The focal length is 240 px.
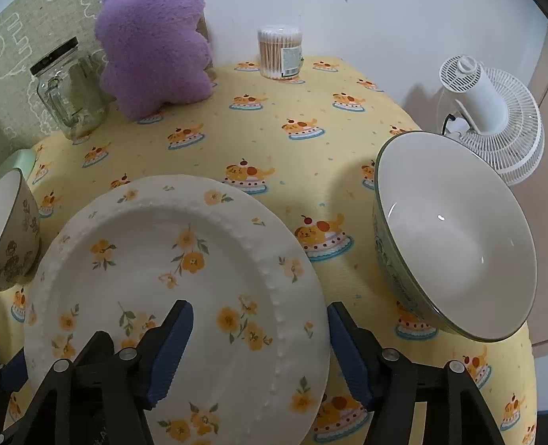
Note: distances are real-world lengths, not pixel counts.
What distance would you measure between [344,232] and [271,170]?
7.6 centimetres

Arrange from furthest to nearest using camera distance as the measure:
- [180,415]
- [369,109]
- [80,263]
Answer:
1. [369,109]
2. [80,263]
3. [180,415]

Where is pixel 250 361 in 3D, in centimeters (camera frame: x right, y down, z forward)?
(-1.1, 7.1, 11.0)

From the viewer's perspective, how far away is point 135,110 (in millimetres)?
234

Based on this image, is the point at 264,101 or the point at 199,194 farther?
the point at 264,101

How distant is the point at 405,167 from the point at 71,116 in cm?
35.7

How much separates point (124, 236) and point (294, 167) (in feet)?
0.461

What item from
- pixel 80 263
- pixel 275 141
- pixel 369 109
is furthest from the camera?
pixel 369 109

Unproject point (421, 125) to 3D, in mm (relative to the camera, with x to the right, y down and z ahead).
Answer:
(418, -282, 560)

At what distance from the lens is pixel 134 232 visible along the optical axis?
146 mm

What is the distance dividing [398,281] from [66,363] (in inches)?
5.47

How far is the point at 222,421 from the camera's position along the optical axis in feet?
0.301

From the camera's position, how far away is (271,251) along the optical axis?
0.413 feet

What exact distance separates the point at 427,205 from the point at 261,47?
27.0cm

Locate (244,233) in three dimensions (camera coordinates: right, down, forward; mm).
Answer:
(-16, 6, 132)

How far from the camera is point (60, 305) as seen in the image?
0.113 meters

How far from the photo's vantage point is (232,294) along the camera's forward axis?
0.434ft

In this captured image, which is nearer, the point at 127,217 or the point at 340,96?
the point at 127,217

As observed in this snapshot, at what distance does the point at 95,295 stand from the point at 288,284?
132 millimetres

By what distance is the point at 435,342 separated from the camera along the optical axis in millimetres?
124

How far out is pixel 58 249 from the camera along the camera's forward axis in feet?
0.407

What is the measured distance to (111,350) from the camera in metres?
0.104
